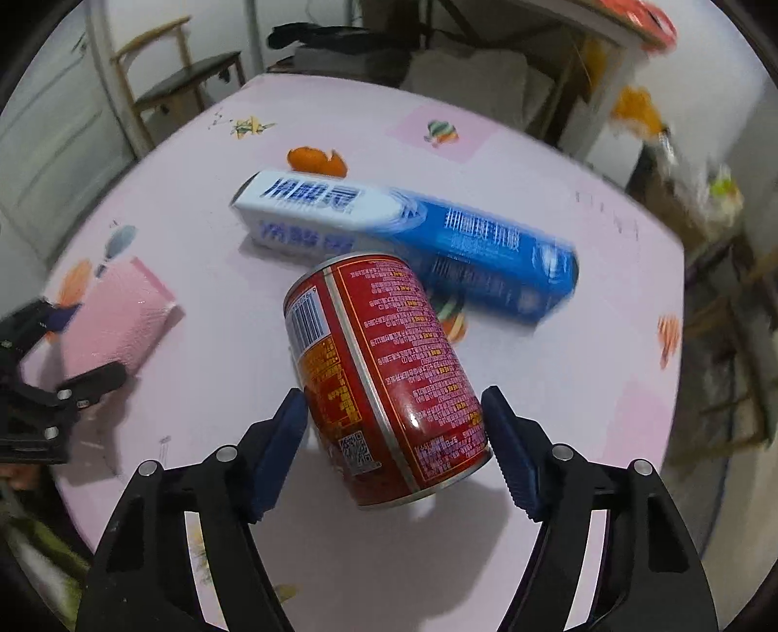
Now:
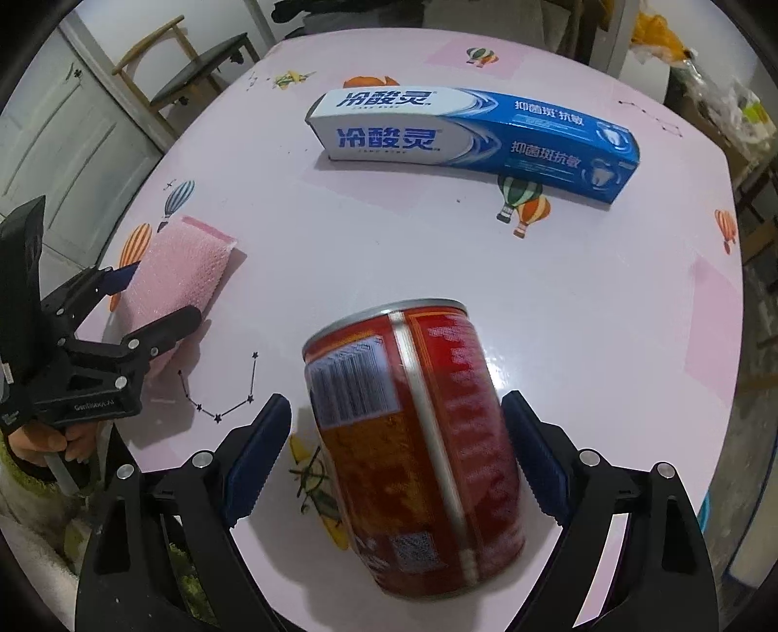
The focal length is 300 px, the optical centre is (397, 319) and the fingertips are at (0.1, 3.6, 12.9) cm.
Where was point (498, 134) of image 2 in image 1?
[420, 251]
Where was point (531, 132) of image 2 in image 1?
[455, 256]
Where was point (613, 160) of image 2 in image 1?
[544, 289]
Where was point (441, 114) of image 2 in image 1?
[357, 230]
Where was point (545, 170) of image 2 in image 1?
[468, 291]
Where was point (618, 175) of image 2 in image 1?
[548, 301]
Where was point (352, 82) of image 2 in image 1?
[296, 154]
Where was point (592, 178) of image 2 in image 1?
[518, 302]
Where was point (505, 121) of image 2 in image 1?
[428, 241]
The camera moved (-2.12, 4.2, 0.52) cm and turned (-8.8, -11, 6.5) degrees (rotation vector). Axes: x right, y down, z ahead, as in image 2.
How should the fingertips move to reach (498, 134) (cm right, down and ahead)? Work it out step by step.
In image 1: (420, 251)
Lens distortion: too large to triangulate
Depth ≈ 13.3 cm
Right of the camera ≈ 5.4 cm
Down from the camera ≈ -10.0 cm
From the fingertips = (right, down, depth) - fingertips = (5.4, -10.0, 13.3) - (0.1, 3.6, 12.9) = (5.3, -13.6, 0.4) cm
Between the fingers? no
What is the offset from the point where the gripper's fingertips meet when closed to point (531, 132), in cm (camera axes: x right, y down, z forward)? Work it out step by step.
In image 1: (455, 256)
Lens distortion: too large to triangulate
Depth ≈ 12.4 cm
Right of the camera ≈ 7.0 cm
Down from the camera ≈ -9.8 cm
From the fingertips = (right, down, depth) - fingertips = (7.0, -9.8, 12.4) - (0.1, 3.6, 12.9) = (6.9, -13.4, -0.5) cm
Between the fingers? no
